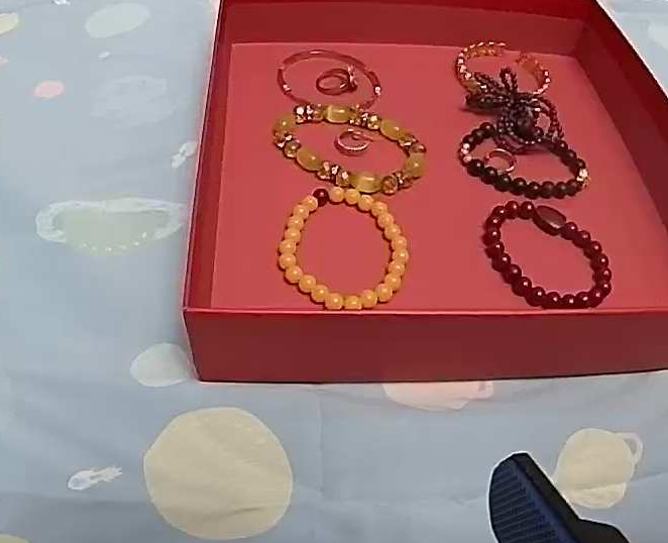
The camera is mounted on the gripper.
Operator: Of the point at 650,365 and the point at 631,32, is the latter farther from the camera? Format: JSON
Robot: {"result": true}
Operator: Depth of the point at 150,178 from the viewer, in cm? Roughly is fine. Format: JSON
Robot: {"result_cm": 30}
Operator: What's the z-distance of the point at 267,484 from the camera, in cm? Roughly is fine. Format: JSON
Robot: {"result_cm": 21}
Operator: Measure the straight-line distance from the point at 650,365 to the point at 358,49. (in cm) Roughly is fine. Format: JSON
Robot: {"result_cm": 25}
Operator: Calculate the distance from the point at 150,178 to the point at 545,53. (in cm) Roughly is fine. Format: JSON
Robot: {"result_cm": 27}
